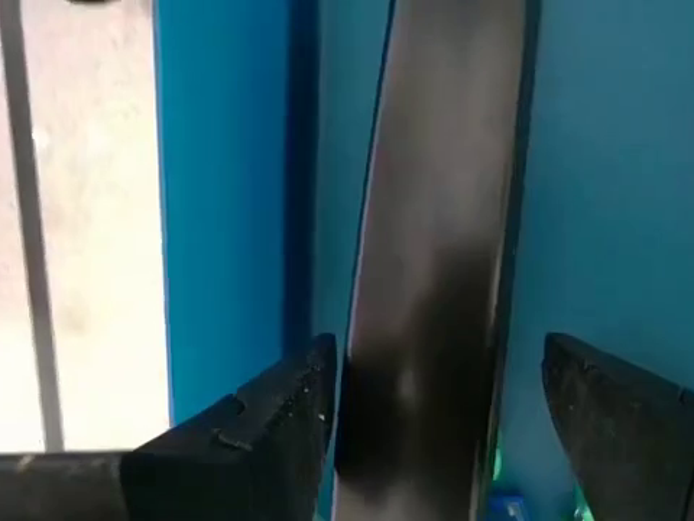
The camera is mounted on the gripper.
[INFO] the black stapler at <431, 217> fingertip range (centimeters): 3.1
